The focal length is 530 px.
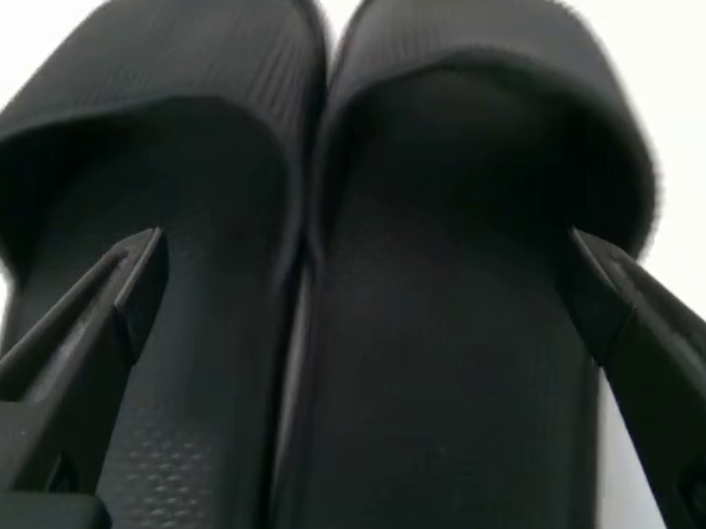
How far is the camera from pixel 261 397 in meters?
0.139

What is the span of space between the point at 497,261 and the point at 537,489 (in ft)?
0.200

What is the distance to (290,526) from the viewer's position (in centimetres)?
13.0

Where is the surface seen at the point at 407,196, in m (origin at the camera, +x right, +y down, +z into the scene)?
(0.015, -0.020, 0.155)

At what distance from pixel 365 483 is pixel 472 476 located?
2.7 cm

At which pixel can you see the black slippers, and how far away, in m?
(307, 225), 0.151 m

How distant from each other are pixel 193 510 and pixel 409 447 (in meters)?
0.056

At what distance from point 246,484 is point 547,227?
10.9cm

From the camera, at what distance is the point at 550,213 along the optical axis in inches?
6.07

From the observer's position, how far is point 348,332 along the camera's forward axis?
143 mm

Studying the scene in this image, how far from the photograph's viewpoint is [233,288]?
147mm

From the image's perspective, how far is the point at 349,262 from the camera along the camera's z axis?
5.89 inches

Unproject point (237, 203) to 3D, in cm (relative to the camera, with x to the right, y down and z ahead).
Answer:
(-3.4, -1.8, 15.3)

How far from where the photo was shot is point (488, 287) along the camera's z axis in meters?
0.149

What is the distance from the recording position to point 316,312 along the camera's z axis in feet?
0.476
